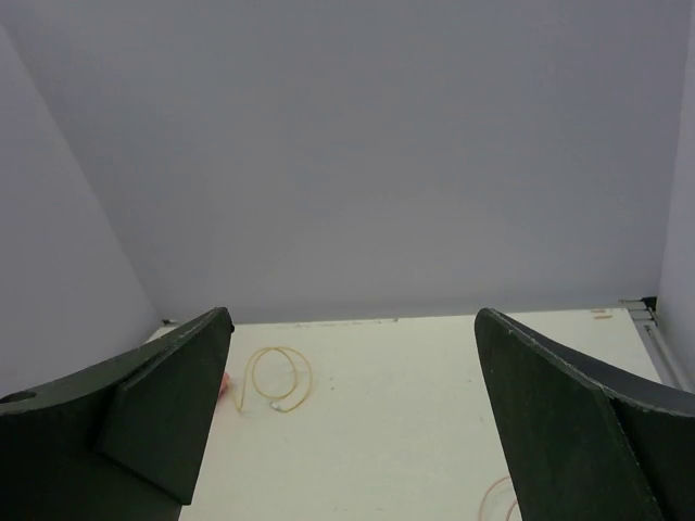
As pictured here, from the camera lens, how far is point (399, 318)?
3.074 ft

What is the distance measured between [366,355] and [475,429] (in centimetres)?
27.0

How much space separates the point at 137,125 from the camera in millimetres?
888

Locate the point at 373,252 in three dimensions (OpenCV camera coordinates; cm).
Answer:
(3.6, -3.2, 91.1)

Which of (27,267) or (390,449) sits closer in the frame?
(390,449)

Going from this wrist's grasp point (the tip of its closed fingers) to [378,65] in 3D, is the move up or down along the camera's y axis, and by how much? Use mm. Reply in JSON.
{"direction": "up", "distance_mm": 357}

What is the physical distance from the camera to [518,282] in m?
0.863

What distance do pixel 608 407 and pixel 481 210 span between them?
0.771 m

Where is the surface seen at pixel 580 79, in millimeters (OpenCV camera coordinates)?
(349, -292, 657)

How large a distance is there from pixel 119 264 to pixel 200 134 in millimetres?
445

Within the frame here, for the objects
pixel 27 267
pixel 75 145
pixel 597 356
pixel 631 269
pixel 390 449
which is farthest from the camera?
pixel 75 145

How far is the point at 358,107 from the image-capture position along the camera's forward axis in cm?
76.0

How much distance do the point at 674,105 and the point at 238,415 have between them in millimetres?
889

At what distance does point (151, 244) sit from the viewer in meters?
1.059

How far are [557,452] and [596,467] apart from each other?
0.015 meters

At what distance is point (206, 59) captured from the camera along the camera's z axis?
2.553ft

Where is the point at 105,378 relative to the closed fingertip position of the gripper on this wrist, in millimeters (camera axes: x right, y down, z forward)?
(-49, 4, -64)

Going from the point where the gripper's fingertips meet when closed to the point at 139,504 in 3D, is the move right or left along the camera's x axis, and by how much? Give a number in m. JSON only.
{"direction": "left", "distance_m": 0.044}

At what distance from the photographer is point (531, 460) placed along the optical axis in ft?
0.340

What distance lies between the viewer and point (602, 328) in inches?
30.17

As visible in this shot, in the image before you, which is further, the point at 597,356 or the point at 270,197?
the point at 270,197

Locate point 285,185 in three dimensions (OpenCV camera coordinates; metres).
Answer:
(-0.146, -0.169, 0.879)

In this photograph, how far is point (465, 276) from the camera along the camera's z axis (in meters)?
0.884

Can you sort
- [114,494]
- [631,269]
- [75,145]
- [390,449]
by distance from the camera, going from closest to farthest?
[114,494] < [390,449] < [631,269] < [75,145]

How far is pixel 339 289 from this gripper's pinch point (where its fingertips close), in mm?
834

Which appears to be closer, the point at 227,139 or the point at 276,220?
the point at 227,139

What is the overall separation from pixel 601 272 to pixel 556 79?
372mm
